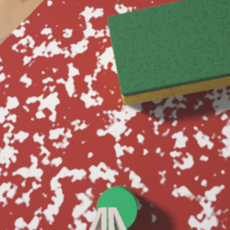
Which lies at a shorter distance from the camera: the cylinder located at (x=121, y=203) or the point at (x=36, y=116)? Should be the cylinder located at (x=121, y=203).
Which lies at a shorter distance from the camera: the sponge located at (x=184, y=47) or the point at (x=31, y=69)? Should be the sponge located at (x=184, y=47).
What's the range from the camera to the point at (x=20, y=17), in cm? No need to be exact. About 25 cm.
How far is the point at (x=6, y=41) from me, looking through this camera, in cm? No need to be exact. Maybe 24 cm.
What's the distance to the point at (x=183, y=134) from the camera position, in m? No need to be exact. Around 0.21 m.
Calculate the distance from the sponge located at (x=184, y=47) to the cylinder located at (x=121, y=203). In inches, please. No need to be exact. Just about 5 in.
